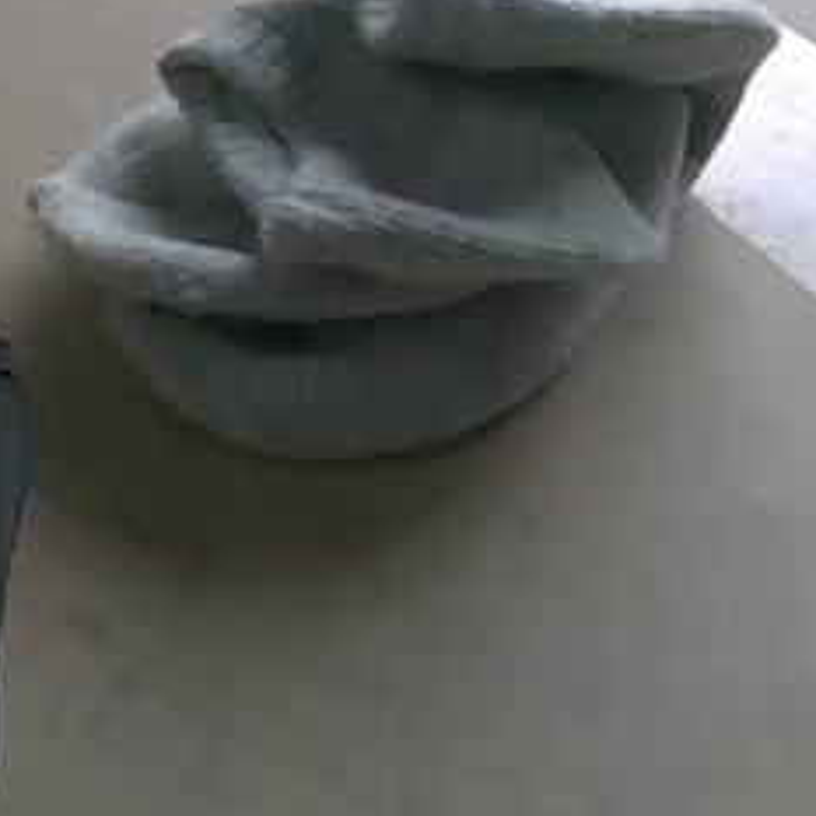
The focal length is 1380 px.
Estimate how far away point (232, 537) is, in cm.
20.7
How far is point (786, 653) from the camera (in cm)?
19.4
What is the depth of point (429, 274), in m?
0.21
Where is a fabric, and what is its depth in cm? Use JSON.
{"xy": [393, 183], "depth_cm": 21.9}
